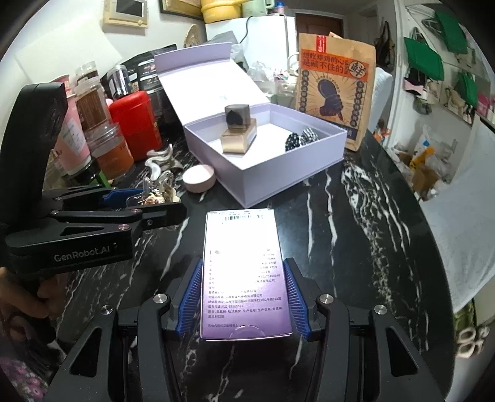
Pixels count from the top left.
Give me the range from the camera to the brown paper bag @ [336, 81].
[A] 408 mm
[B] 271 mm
[B]
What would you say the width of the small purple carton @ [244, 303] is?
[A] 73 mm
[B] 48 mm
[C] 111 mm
[B]
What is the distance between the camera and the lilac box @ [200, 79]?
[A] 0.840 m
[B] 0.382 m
[B]
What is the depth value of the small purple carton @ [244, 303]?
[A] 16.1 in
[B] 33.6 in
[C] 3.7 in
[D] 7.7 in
[C]
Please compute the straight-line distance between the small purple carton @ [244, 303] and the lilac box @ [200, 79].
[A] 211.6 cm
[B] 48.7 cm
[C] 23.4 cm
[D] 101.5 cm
[B]
